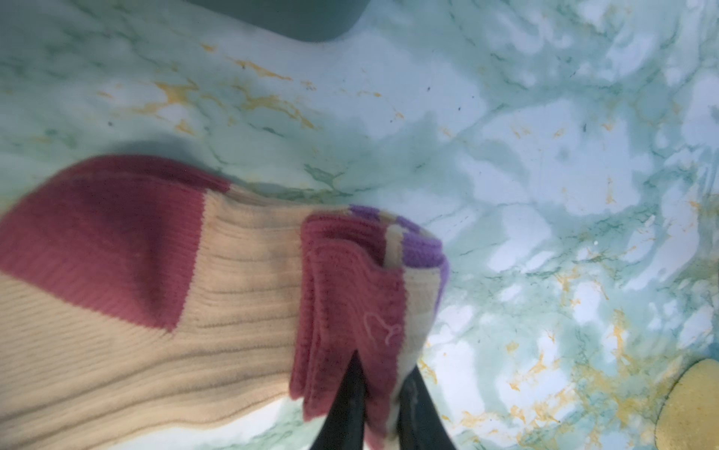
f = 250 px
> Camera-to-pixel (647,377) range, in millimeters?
218
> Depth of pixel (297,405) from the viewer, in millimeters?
121
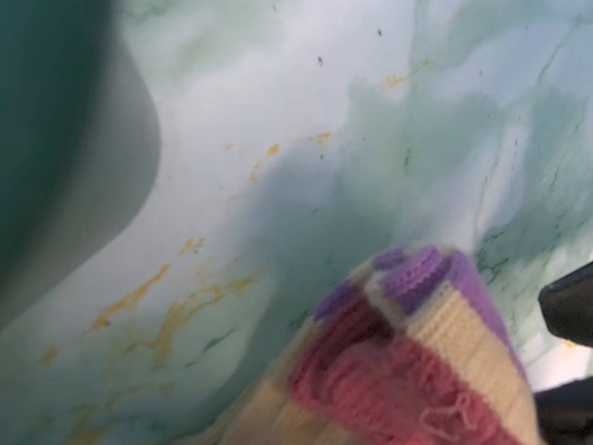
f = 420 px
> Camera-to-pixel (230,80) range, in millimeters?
107
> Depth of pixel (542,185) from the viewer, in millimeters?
117
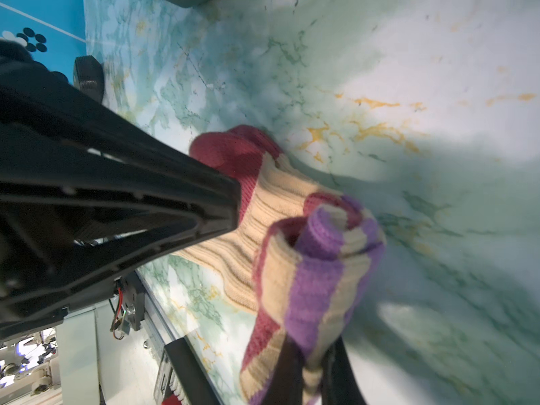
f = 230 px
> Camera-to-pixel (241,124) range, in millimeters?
148
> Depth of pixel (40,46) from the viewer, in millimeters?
518
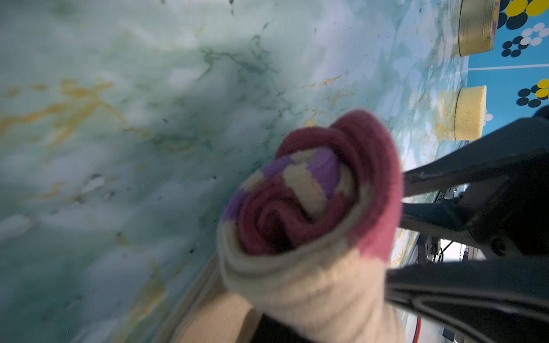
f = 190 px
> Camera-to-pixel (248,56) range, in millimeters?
76
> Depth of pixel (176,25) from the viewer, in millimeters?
59
